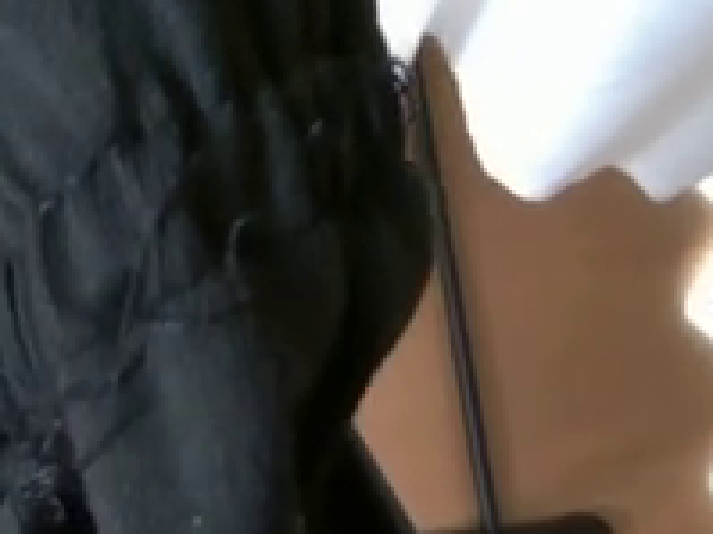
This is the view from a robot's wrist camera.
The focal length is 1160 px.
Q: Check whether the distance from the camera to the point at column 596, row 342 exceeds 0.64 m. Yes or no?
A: yes
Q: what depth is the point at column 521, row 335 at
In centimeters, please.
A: 120.4 cm
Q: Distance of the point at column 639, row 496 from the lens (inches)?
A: 46.6 in
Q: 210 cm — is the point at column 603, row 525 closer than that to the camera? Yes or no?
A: yes
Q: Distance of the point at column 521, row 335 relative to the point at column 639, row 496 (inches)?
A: 7.5 in
